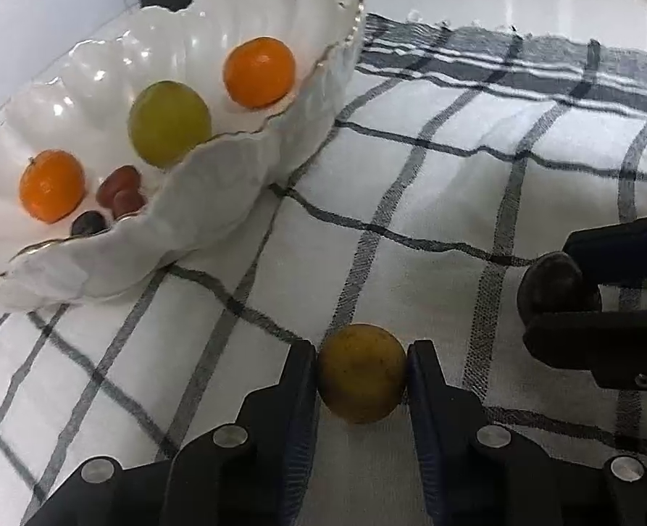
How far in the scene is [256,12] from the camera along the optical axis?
0.899 ft

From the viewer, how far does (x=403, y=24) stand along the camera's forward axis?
0.30m

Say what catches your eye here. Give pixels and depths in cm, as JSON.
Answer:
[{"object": "yellow fruit", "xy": [361, 382], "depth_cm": 10.9}, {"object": "checked cloth", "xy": [511, 152], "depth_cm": 18.9}]

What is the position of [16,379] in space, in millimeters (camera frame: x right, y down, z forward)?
(-155, 60, 179)

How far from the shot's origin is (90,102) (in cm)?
29.4

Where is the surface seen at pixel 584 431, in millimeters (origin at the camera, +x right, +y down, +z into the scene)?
(76, 52, 109)

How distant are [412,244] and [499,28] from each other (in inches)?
7.93

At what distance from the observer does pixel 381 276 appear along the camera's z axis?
0.17 m

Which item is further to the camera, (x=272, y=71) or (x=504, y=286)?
(x=272, y=71)

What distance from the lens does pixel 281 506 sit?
0.07m

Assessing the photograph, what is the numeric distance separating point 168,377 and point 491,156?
0.17 metres

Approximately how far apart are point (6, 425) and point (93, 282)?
0.10 metres

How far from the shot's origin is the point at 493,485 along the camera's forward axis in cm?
6.8

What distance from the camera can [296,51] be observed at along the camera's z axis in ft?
0.83

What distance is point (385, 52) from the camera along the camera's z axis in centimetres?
28.2

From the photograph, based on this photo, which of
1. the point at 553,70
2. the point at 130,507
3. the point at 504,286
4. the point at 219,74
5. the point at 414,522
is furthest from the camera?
the point at 219,74

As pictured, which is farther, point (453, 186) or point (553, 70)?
point (553, 70)

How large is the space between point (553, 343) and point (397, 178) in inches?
4.46
